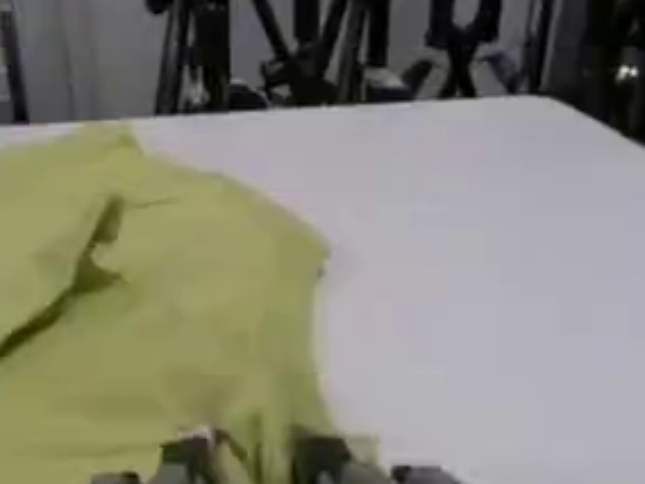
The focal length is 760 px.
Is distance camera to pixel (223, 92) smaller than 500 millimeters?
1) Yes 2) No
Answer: 2
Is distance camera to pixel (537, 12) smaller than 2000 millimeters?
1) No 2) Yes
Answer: 2
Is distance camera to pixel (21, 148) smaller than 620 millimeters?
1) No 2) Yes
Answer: 2
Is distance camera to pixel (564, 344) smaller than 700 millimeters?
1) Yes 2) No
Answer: 1
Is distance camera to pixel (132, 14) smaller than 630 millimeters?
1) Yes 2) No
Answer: 2
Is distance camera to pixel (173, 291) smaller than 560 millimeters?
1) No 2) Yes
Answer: 2
